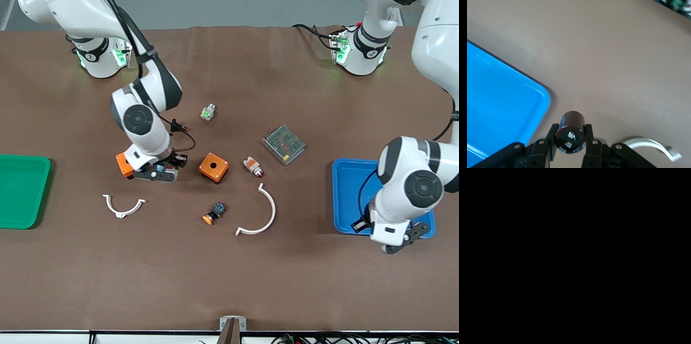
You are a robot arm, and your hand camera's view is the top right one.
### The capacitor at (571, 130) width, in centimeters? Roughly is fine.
3 cm

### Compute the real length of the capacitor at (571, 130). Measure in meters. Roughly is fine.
0.05 m

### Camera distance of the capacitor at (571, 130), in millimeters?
130 mm

